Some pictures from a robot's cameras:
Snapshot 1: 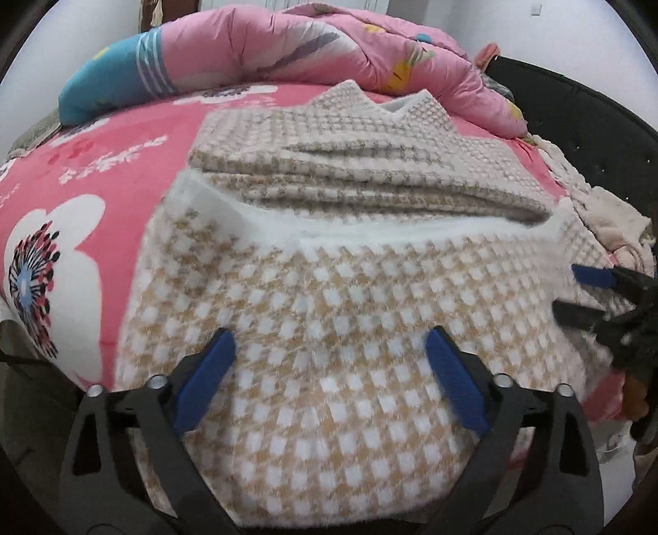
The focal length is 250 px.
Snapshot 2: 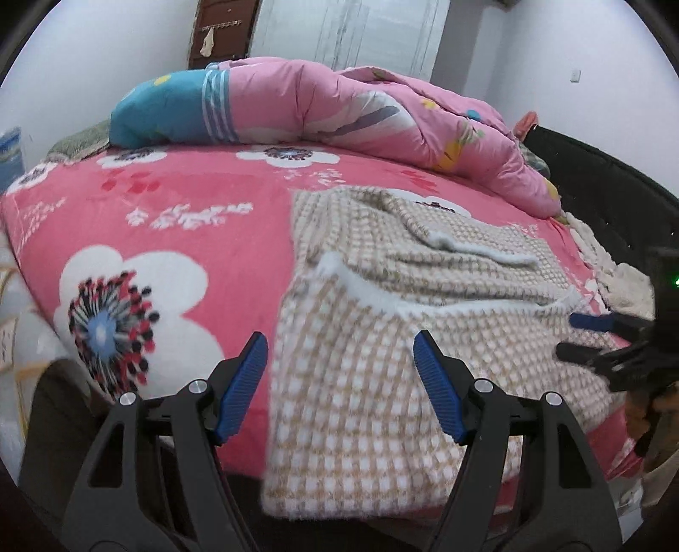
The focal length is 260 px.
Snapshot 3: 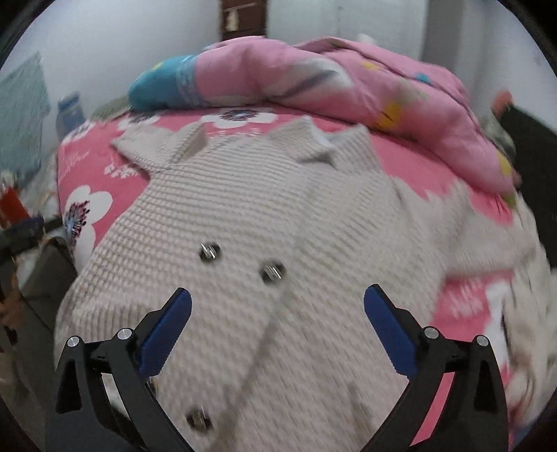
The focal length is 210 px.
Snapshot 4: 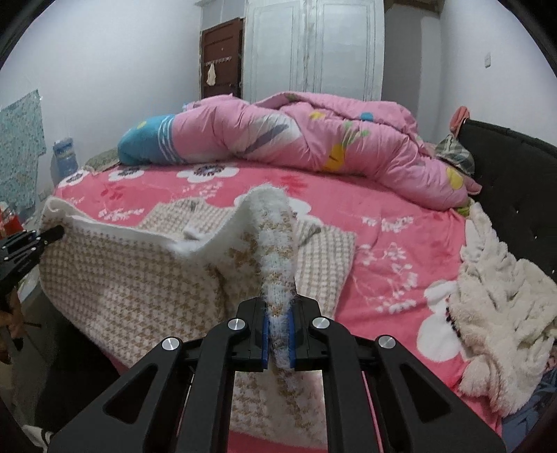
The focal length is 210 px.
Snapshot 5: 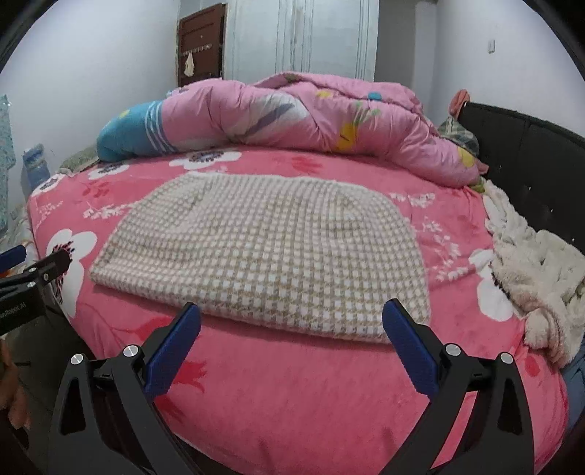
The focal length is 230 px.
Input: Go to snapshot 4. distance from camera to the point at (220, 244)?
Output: About 14.2 centimeters.
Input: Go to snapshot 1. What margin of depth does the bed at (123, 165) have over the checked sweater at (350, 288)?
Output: It's 7.6 centimeters farther away.
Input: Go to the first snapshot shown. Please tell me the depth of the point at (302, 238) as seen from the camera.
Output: Somewhere near 14.0 centimeters.
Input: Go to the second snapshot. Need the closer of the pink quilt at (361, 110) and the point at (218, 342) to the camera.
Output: The point at (218, 342), it seems.
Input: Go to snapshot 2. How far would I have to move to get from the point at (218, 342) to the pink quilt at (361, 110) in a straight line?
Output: They're about 68.5 centimeters apart.
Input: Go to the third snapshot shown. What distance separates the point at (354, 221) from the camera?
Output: Approximately 27.7 centimeters.
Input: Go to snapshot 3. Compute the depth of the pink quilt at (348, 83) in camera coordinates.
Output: Roughly 50.2 centimeters.
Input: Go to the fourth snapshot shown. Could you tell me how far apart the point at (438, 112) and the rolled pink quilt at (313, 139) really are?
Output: Just about 241.1 centimeters.
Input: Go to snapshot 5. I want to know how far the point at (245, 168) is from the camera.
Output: Roughly 59.4 centimeters.
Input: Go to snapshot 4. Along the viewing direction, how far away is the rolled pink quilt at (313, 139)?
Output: The depth is 70.4 centimeters.
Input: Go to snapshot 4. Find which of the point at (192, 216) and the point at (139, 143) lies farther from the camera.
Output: It would be the point at (139, 143).
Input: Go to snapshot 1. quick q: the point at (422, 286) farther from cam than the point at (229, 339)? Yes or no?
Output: Yes.
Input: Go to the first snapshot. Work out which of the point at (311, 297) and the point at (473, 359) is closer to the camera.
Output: the point at (473, 359)
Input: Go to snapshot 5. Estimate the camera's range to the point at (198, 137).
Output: Maybe 71.6 centimeters.
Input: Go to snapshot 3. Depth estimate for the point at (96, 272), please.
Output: 23.0 centimeters, roughly.
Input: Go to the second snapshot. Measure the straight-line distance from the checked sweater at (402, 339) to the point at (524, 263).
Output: Estimated: 25.7 centimeters.
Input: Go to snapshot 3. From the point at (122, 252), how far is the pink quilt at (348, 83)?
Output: I get 68.9 centimeters.
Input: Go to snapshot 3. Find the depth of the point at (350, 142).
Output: Around 39.9 centimeters.
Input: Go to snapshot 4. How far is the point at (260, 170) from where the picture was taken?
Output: Roughly 76.7 centimeters.
